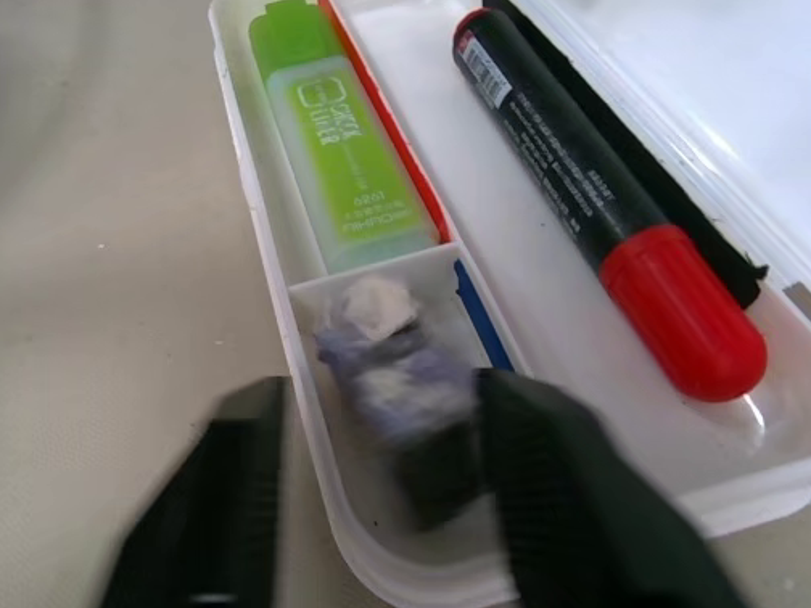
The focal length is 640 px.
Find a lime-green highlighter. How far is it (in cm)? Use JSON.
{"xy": [364, 205], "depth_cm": 15.2}
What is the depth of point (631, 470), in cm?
7.0
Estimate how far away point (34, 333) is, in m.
0.165
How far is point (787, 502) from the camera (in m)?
0.107
